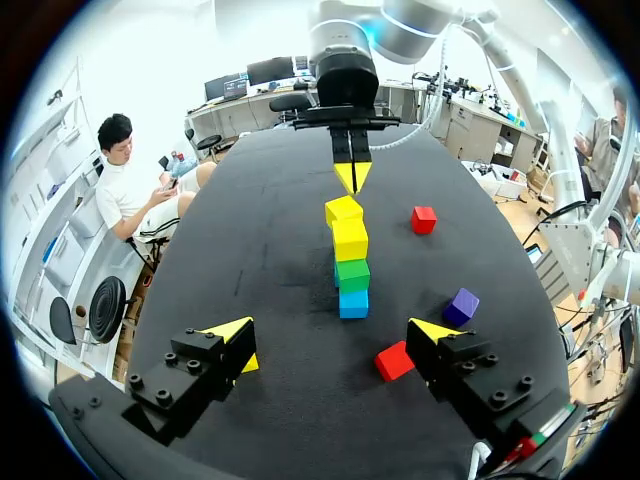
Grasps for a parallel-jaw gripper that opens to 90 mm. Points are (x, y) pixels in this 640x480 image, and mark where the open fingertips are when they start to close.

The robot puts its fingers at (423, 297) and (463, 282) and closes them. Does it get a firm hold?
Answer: No

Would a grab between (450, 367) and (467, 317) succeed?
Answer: No

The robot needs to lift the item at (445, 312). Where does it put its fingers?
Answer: [[431, 310], [480, 308]]

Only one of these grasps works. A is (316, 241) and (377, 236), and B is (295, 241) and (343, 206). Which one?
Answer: A

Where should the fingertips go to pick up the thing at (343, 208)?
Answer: [[324, 255], [373, 248]]

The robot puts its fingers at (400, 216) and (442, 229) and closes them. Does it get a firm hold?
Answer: Yes

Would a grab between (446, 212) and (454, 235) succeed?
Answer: No

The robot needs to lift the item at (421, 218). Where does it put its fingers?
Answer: [[406, 213], [438, 234]]

